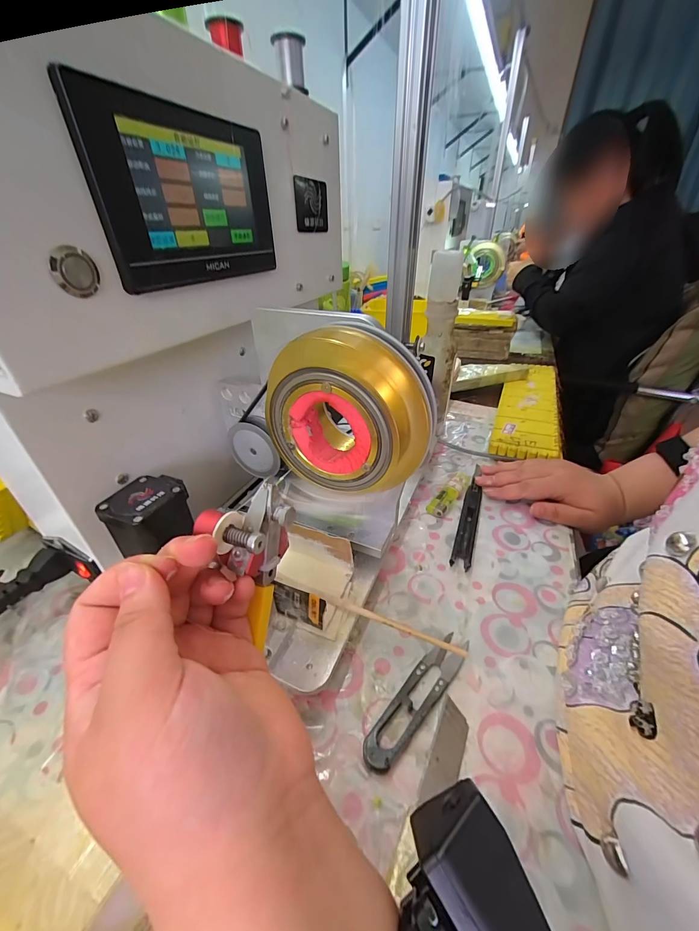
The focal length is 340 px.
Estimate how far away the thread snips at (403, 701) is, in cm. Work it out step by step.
Opposite edges: (450, 652), (367, 769)
Physical span ~ 9.4 cm
Span in pixels = sqrt((450 - 367)**2 + (769 - 652)**2) = 143 px
Distance from the camera = focal length * physical span / span in pixels = 340 * 9.4 / 143 = 22.3 cm
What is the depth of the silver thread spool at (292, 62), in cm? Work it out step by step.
Opposite edges: (287, 30), (291, 88)
Physical span ~ 4.5 cm
Span in pixels = sqrt((291 - 287)**2 + (88 - 30)**2) = 58 px
Distance from the camera = focal length * physical span / span in pixels = 340 * 4.5 / 58 = 26.4 cm
